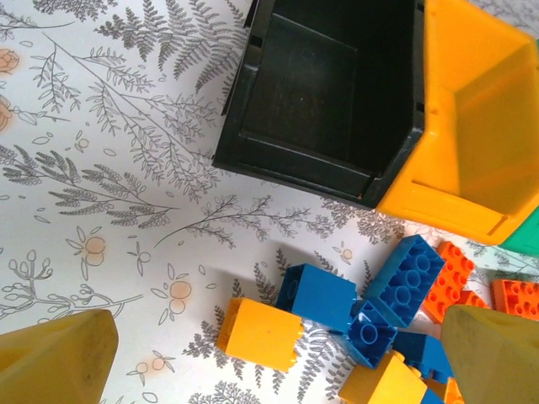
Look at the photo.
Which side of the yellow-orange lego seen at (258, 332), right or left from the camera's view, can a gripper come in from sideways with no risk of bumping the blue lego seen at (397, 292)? left
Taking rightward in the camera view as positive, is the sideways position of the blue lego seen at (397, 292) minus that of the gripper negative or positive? positive
